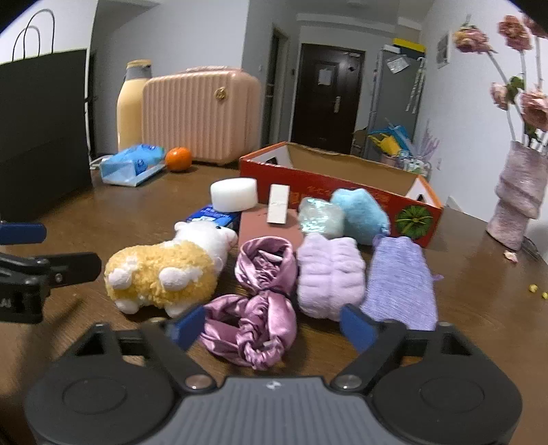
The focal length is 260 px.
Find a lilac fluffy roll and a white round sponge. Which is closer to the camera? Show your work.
Lilac fluffy roll: pixel (329, 274), depth ≈ 20.5 cm
White round sponge: pixel (234, 193), depth ≈ 31.1 cm
Comparison: 20.5 < 31.1
Closer: lilac fluffy roll
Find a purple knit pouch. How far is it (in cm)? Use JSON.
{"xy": [401, 277], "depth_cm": 22.1}
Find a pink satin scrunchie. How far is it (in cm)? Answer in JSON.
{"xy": [253, 329], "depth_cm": 16.6}
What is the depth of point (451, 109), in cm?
130.3
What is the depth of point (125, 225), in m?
0.329
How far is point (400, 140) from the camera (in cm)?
212.3
